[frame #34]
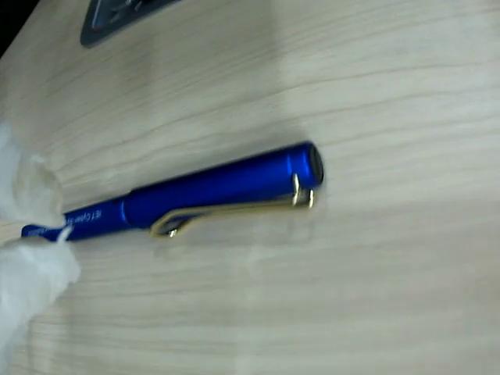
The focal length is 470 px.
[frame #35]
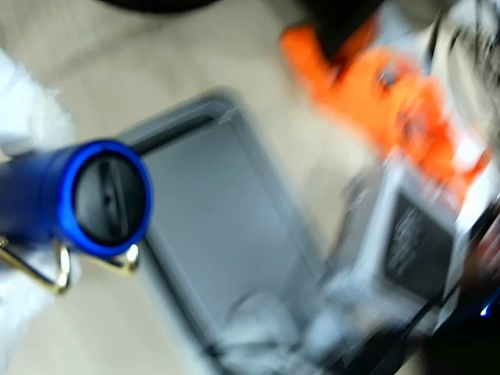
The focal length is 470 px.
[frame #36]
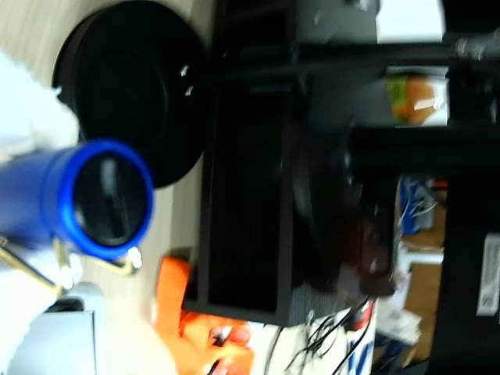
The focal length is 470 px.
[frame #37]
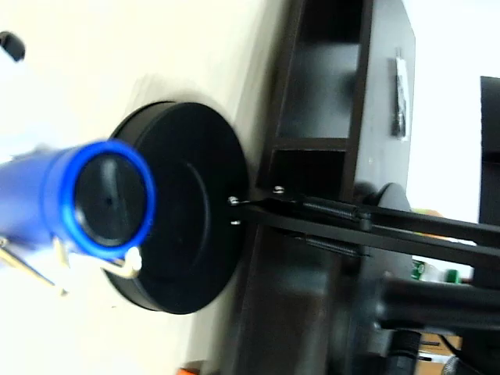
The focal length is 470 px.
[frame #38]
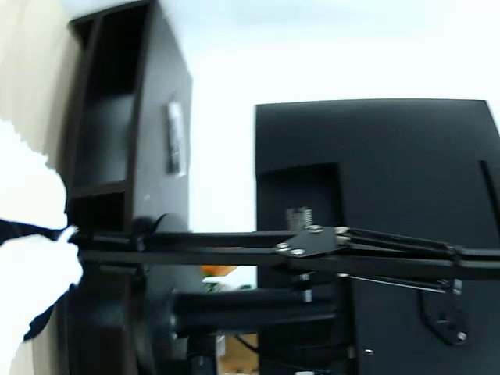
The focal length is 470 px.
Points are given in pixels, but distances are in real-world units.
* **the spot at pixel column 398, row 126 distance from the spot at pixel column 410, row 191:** 3.8 in
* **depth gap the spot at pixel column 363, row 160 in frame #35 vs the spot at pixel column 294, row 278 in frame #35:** 1.6 in
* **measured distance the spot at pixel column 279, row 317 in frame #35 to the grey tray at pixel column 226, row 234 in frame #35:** 2.2 in
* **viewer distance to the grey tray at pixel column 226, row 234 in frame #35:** 10.3 in
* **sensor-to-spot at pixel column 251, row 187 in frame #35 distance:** 10.8 in
